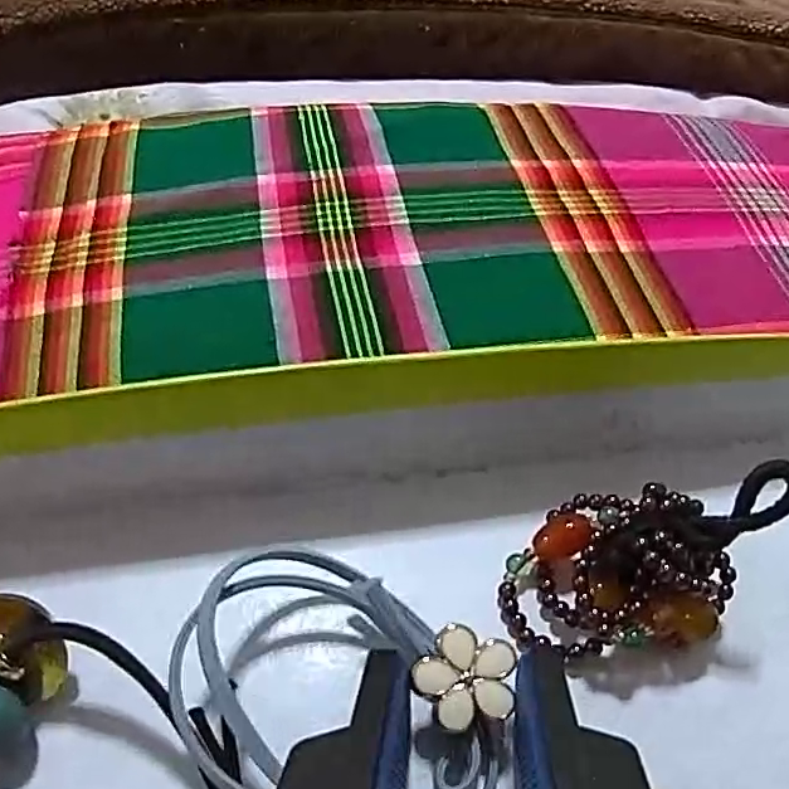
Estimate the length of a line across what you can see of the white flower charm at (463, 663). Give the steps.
True span: about 1.7 cm
Edge pixels: (460, 733), (466, 626)
Span in pixels = sqrt((466 - 460)^2 + (733 - 626)^2) = 107 px
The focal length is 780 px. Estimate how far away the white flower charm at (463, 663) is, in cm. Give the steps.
Distance = focal length * true span / span in pixels = 780 * 1.7 / 107 = 12.4 cm
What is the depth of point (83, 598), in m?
0.130
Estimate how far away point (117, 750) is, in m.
0.116
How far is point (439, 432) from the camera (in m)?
0.144
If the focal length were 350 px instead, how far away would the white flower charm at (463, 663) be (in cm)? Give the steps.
Distance = focal length * true span / span in pixels = 350 * 1.7 / 107 = 5.6 cm
